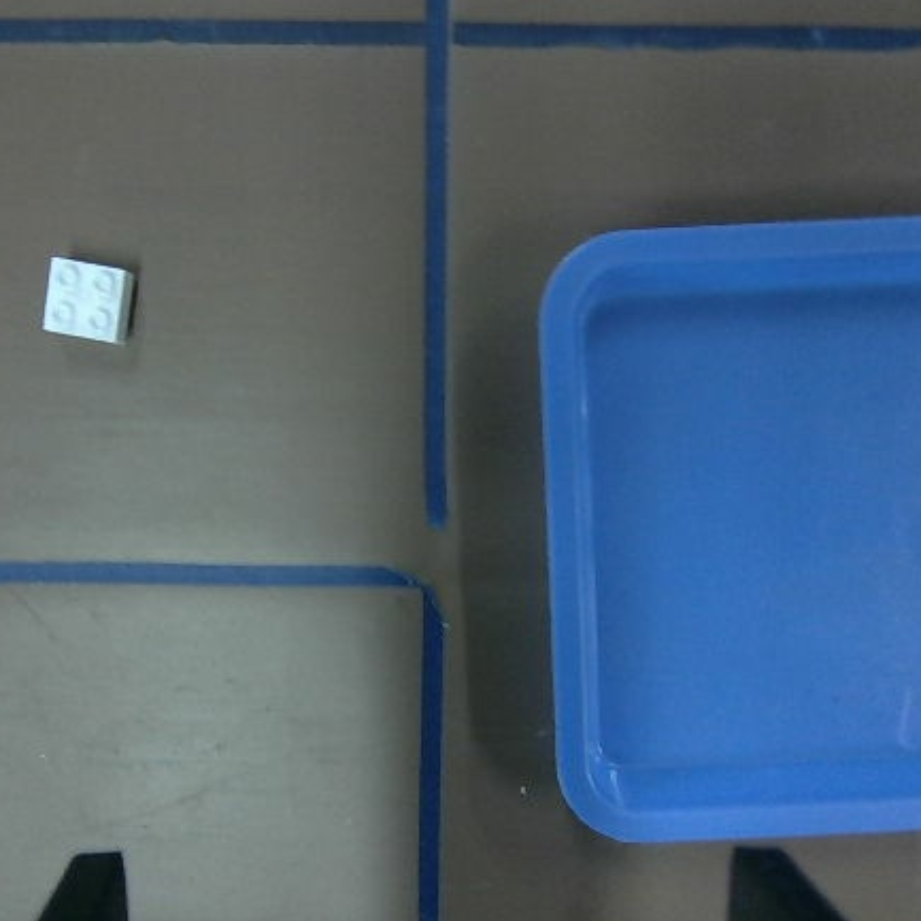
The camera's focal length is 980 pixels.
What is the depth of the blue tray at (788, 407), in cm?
43.0
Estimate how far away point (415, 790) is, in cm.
47.5
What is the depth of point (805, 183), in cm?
43.7
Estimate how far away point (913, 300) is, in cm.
43.9
